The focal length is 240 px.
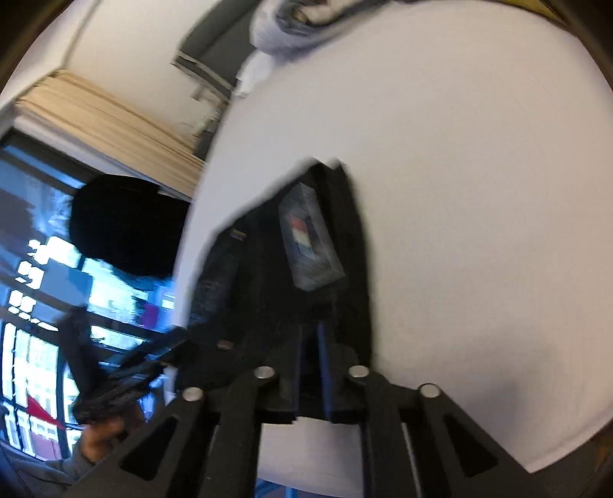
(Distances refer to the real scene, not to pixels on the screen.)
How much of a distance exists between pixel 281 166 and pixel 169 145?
187.7 cm

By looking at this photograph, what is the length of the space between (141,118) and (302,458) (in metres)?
2.485

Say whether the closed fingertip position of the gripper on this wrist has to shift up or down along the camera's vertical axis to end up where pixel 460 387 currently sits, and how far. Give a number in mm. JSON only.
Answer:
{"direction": "down", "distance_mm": 44}

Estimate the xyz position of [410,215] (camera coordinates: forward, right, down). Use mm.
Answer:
(191, 90, -45)

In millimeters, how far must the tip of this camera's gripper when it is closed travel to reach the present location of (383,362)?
74

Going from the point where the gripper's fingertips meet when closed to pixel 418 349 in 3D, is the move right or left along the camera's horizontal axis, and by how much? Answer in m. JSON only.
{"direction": "right", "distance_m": 0.078}

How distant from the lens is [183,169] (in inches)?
66.04

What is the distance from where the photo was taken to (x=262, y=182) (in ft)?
1.316

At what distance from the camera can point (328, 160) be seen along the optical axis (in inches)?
11.63

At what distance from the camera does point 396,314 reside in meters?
0.171

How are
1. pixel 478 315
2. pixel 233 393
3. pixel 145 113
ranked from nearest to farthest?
pixel 233 393 < pixel 478 315 < pixel 145 113

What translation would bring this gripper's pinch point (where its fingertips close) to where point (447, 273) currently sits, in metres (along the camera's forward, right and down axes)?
(0.025, 0.102, -0.032)

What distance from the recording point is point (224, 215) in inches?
18.34

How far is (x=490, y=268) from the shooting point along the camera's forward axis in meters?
0.132

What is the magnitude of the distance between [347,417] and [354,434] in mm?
122

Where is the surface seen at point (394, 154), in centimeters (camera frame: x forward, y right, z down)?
(22.6, 9.5, -12.4)

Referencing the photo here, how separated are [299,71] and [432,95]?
646 mm

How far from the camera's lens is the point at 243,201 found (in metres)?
0.426

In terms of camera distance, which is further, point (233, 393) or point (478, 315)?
point (478, 315)

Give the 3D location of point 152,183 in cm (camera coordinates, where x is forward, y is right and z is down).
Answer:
(118.9, -97.5, -52.5)

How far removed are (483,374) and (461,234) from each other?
10.6cm

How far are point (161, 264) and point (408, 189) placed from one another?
4.104 ft

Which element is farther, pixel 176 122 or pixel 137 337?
pixel 176 122

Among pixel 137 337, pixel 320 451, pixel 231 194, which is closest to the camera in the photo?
pixel 320 451

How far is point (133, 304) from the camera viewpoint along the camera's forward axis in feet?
8.347

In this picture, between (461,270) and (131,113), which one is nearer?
(461,270)

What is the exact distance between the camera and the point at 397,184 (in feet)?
0.691
